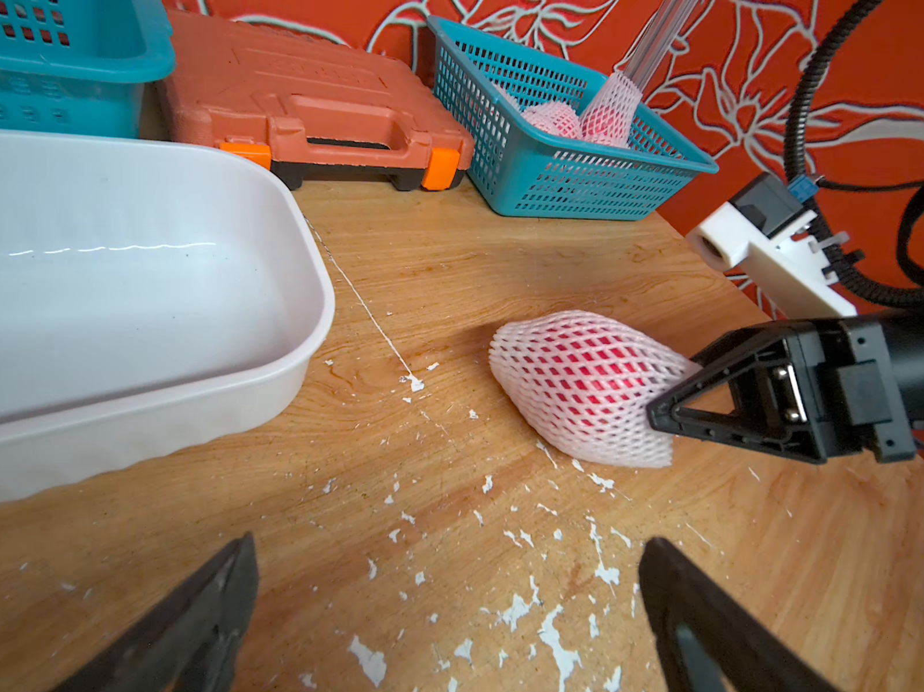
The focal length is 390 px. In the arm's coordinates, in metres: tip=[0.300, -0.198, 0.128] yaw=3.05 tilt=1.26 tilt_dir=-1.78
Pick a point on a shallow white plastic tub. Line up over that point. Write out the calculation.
Shallow white plastic tub: pixel (109, 288)
Where the gripper would land: (366, 639)
Error right in the image ≈ -0.172 m
Error up in the image ≈ 0.146 m
Image right, in the arm's axes = (cos(yaw), sin(yaw)) = (cos(3.05), sin(3.05)) = (-0.996, 0.091)
Image up, in the arm's axes = (-sin(yaw), cos(yaw)) = (-0.091, -0.996)
Move = error right × image right + error up × image up = -0.172 × (-0.996, 0.091) + 0.146 × (-0.091, -0.996) = (0.158, -0.161) m
Target = tip + move = (0.300, -0.198) + (0.158, -0.161) = (0.458, -0.359) m
Length of the move = √(0.158² + (-0.161)²) = 0.226 m
Already lined up (within 0.02 m)? 0.226 ≥ 0.02, so no
